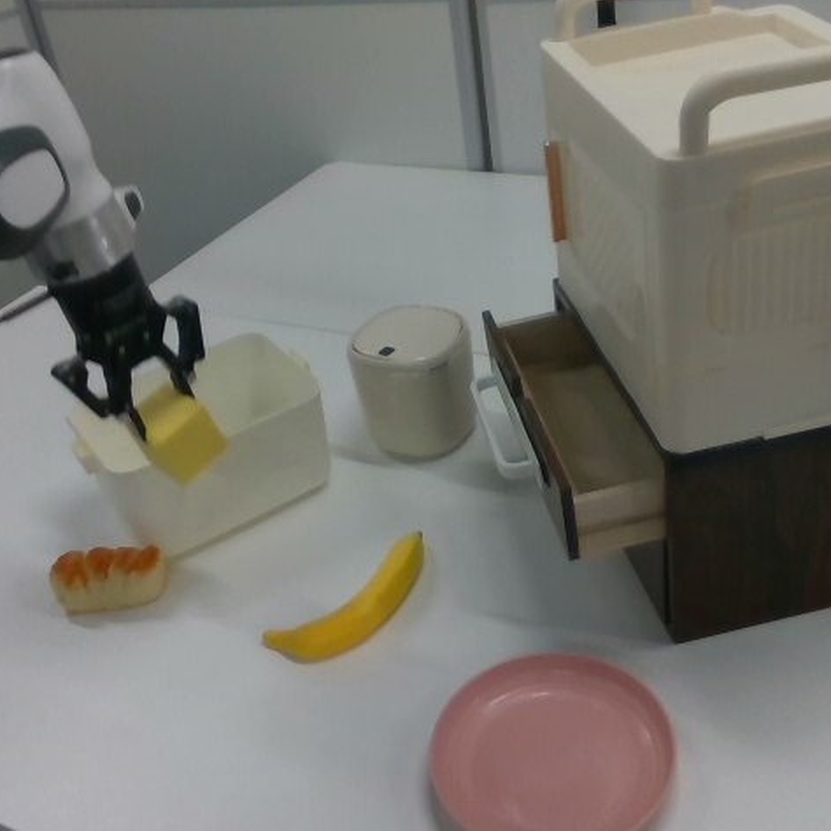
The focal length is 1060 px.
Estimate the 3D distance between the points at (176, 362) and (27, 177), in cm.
25.3
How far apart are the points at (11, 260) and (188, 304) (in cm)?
20.9
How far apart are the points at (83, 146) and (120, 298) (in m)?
0.13
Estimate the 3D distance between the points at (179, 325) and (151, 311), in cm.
4.1
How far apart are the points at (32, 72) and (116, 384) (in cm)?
27.7
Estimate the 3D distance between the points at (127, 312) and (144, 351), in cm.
6.0
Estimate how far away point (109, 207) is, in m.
0.87
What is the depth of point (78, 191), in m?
0.84
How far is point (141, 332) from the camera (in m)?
0.94
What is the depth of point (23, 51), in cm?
79.8
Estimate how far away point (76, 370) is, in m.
0.93
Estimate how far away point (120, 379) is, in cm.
94.3
